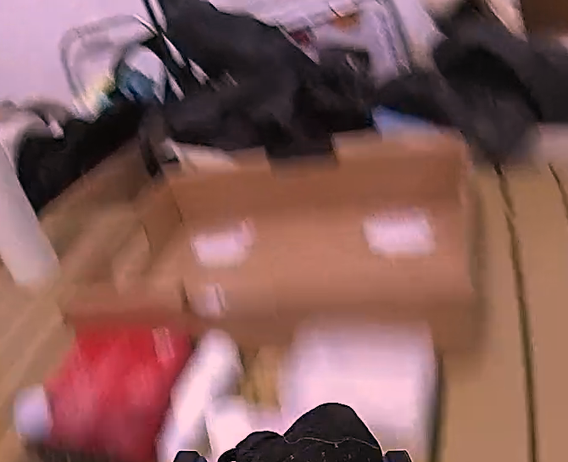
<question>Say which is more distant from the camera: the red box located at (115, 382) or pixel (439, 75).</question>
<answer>Pixel (439, 75) is further.</answer>
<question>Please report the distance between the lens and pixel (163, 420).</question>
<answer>I'd estimate 313 mm.</answer>
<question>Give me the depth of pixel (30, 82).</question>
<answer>The depth is 1273 mm.</answer>
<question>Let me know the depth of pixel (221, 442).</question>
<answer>That's 302 mm.</answer>
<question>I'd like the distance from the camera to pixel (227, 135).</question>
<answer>770 mm from the camera.</answer>
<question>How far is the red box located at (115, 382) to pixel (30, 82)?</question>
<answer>The distance is about 1215 mm.</answer>
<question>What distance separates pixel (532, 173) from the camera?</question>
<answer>Approximately 513 mm.</answer>
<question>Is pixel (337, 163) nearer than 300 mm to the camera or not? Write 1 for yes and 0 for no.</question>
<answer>0</answer>
